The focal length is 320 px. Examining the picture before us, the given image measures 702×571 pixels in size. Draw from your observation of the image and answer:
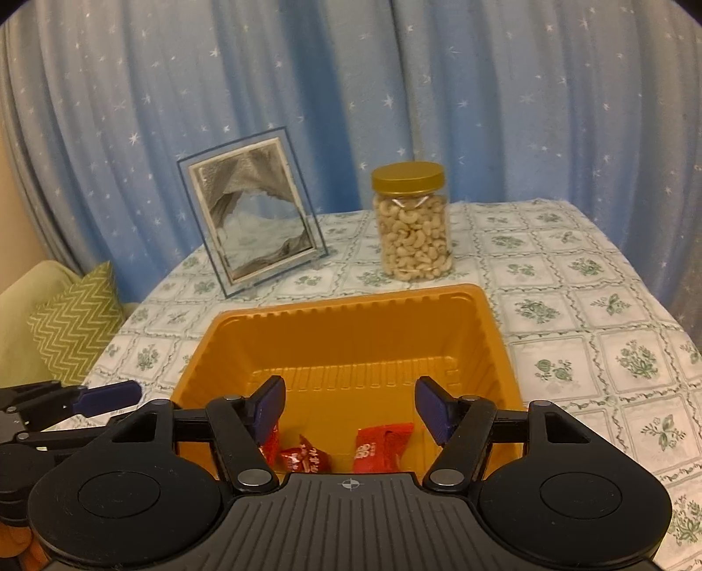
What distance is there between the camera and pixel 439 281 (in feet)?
1.341

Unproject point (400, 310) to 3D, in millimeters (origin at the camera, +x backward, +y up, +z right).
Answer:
(-294, -6, 46)

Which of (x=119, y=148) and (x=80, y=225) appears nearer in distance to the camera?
(x=119, y=148)

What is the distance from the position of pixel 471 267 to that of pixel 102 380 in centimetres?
55.3

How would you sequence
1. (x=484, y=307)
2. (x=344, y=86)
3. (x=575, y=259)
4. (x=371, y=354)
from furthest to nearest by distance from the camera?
1. (x=344, y=86)
2. (x=575, y=259)
3. (x=371, y=354)
4. (x=484, y=307)

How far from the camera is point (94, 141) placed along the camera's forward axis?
2.373 feet

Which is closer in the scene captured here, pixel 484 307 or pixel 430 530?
pixel 430 530

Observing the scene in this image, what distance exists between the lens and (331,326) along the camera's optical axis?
12.21 inches

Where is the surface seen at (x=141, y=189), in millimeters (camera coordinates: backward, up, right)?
(-757, 324, -590)

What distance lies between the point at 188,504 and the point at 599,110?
2.809ft

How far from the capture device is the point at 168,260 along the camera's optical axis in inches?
35.81

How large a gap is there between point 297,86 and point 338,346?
572mm

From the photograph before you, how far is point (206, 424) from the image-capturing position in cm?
8.1

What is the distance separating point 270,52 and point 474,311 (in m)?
0.651

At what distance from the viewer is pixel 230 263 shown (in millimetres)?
449

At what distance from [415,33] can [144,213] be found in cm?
84.5

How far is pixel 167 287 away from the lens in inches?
21.96

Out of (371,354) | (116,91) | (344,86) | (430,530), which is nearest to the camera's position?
(430,530)

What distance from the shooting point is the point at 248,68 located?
0.555m

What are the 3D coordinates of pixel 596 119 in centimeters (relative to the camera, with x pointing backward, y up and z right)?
(-48.6, 41.0, 55.0)

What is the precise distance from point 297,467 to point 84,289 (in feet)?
3.097

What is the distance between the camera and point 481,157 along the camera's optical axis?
0.614 metres

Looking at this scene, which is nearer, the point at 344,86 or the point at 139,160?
the point at 344,86
